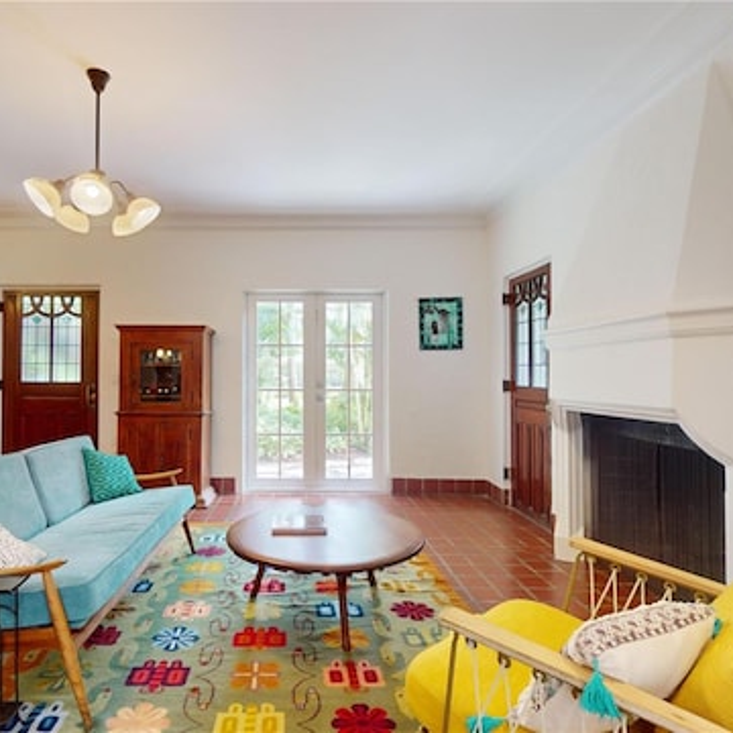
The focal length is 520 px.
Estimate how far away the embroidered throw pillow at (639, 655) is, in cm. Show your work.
Edges: (562, 649), (703, 649)
Physical size ~ 29.5 cm
Size in the image = 703 - 562 = 141 px
Depth = focal length * physical size / size in the image = 520 * 29.5 / 141 = 108.8 cm
